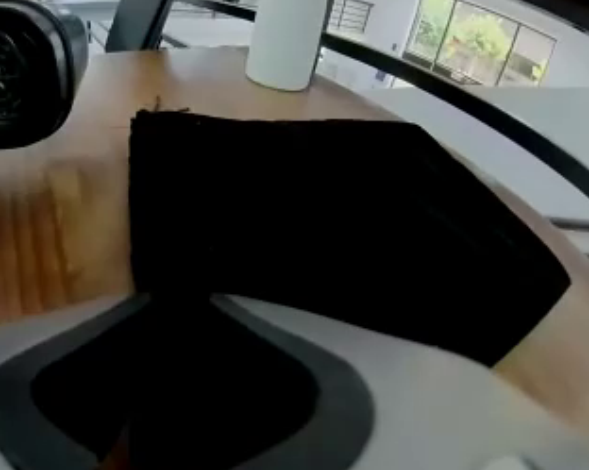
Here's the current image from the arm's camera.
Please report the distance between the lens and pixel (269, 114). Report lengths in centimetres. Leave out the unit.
30.2
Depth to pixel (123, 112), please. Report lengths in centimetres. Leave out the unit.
22.8
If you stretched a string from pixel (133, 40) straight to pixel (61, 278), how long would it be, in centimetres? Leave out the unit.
78.5
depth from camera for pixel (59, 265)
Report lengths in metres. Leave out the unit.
0.122
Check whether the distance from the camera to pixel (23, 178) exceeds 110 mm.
yes
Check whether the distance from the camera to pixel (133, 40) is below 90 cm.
yes
